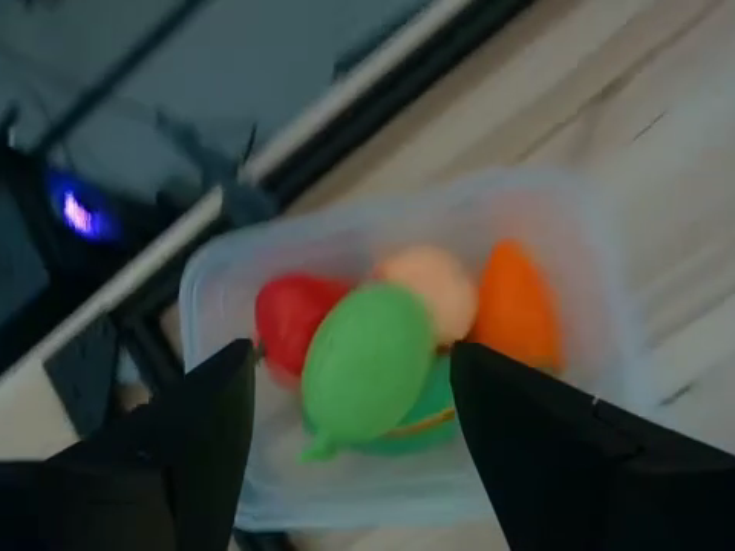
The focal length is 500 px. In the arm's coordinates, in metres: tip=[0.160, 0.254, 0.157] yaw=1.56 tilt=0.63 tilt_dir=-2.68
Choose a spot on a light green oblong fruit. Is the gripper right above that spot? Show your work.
Light green oblong fruit: pixel (365, 360)
Spot straight below the gripper: (415, 373)
Error right in the picture ≈ -0.017 m
Error up in the picture ≈ 0.005 m
Picture right, in the arm's axes = (cos(yaw), sin(yaw)) = (cos(1.56), sin(1.56)) = (0.011, 1.000)
Picture up, in the arm's axes = (-sin(yaw), cos(yaw)) = (-1.000, 0.011)
Move = error right × picture right + error up × picture up = -0.017 × (0.011, 1.000) + 0.005 × (-1.000, 0.011) = (-0.005, -0.017) m
Goal = tip + move = (0.160, 0.254) + (-0.005, -0.017) = (0.155, 0.237) m
Distance to move = √((-0.005)² + (-0.017)²) = 0.018 m
Lined up (within 0.02 m)? 0.018 < 0.02, so yes
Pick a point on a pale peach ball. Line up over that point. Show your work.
Pale peach ball: pixel (432, 283)
Spot straight below the gripper: (415, 373)
Error right in the picture ≈ 0.008 m
Error up in the picture ≈ 0.041 m
Picture right, in the arm's axes = (cos(yaw), sin(yaw)) = (cos(1.56), sin(1.56)) = (0.011, 1.000)
Picture up, in the arm's axes = (-sin(yaw), cos(yaw)) = (-1.000, 0.011)
Move = error right × picture right + error up × picture up = 0.008 × (0.011, 1.000) + 0.041 × (-1.000, 0.011) = (-0.041, 0.008) m
Goal = tip + move = (0.160, 0.254) + (-0.041, 0.008) = (0.119, 0.262) m
Distance to move = √((-0.041)² + 0.008²) = 0.042 m
Lined up before moving (within 0.02 m)? 0.042 ≥ 0.02, so no
